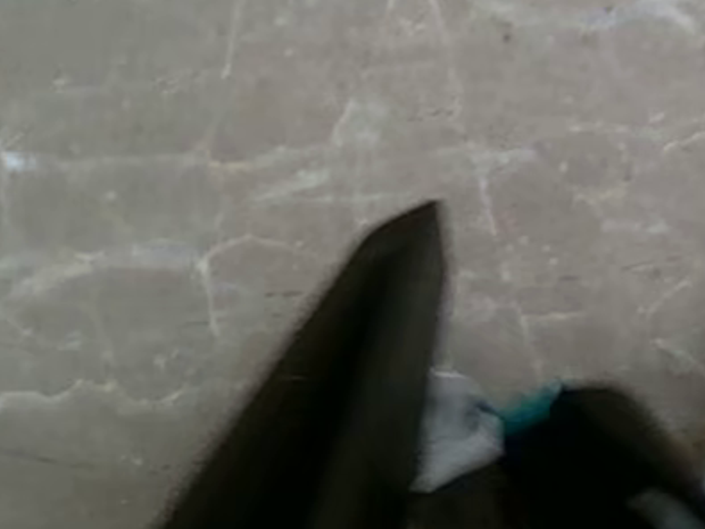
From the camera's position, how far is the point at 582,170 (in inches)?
5.97

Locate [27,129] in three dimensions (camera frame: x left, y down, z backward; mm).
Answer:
(40, -17, -166)

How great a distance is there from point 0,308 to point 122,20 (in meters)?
0.04

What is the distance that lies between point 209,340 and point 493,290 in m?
0.04

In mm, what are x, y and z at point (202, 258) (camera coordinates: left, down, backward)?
(18, -1, -156)

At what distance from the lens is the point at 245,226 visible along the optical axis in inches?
6.17

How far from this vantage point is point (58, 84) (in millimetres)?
167

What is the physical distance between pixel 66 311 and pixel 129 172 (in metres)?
0.02

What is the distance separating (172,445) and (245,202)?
32mm

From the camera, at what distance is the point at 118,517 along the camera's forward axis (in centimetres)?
14.9

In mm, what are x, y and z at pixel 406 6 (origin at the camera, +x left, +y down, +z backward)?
(-8, -35, -163)

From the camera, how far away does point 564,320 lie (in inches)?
5.71

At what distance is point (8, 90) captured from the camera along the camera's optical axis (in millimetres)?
168

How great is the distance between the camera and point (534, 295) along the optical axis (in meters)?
0.15

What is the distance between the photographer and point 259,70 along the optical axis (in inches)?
6.42

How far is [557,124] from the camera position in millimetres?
154
